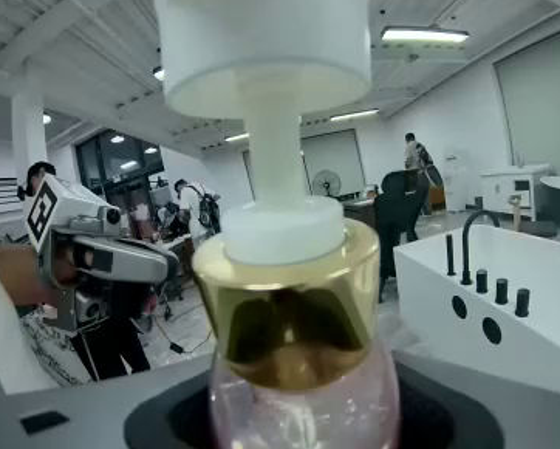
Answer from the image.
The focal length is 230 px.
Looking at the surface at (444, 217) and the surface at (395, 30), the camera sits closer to the surface at (395, 30).
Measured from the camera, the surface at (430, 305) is 3.5 feet away.
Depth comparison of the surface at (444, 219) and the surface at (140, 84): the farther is the surface at (444, 219).
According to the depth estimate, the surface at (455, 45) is 8.6 feet from the camera.
